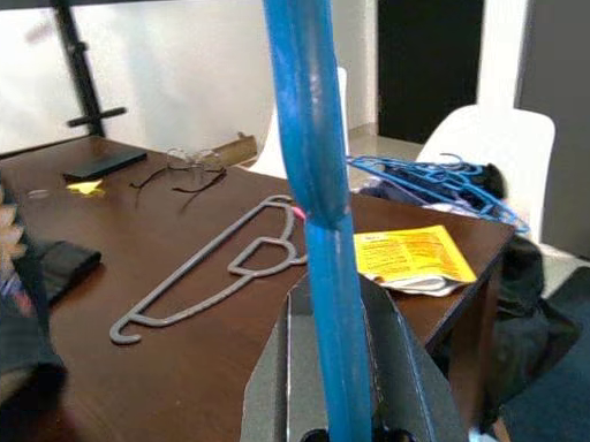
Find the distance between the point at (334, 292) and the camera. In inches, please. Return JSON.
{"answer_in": 2.4}

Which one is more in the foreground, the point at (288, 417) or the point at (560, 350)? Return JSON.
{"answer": "point at (288, 417)"}

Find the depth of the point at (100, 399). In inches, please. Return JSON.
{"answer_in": 14.7}

